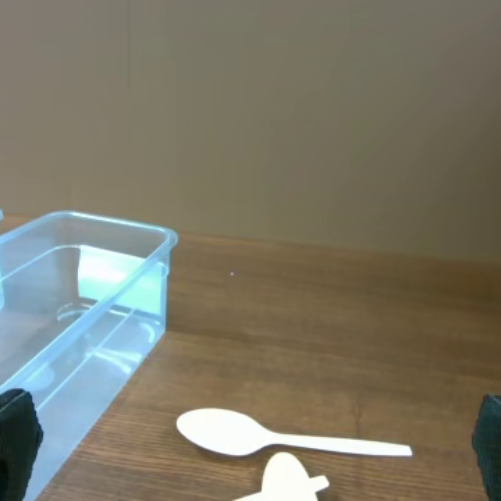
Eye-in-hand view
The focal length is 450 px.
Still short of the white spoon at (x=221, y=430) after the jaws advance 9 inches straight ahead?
no
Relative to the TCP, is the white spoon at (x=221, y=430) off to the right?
no
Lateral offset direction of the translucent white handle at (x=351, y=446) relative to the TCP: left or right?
I'm going with right.
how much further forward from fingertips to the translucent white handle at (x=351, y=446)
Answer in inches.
That'd be 6.4 inches.
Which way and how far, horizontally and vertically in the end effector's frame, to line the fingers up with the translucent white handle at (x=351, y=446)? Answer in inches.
Move the gripper 2.6 inches to the right and 7.5 inches down.
